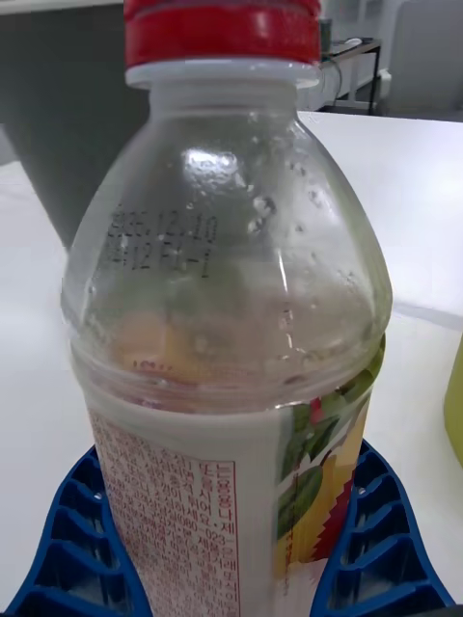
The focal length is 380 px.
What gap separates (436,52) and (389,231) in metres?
1.843

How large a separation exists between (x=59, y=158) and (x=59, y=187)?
20 millimetres

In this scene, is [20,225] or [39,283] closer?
[39,283]

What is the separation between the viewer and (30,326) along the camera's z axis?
356mm

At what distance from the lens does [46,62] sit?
15.6cm

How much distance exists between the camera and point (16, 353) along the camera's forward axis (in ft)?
1.077

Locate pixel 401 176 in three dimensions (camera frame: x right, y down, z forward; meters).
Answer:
(0.262, -0.203, 0.566)

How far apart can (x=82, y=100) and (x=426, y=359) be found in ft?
0.920

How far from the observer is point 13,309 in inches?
14.91

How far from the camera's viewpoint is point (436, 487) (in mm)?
214

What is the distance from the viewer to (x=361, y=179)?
566 millimetres

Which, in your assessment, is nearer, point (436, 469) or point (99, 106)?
point (99, 106)

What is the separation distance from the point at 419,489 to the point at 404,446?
2.7 centimetres

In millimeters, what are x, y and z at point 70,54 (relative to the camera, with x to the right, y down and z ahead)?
(-64, -105, 152)

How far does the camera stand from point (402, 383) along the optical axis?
0.273 m

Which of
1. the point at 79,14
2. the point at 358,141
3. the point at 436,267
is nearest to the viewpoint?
the point at 79,14

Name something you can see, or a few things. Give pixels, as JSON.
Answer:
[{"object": "bottle", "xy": [232, 289]}]

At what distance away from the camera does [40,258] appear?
1.489 ft
